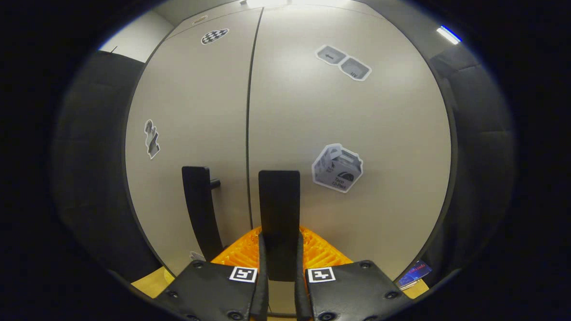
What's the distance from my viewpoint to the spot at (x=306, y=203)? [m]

approximately 0.143m

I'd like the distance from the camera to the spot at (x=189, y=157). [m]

approximately 0.154m

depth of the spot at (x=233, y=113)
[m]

approximately 0.146m

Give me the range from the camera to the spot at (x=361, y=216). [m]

approximately 0.136m

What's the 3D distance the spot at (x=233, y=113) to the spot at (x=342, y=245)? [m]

approximately 0.200m

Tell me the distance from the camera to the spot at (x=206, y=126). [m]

approximately 0.150m

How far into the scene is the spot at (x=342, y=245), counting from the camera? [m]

approximately 0.140m

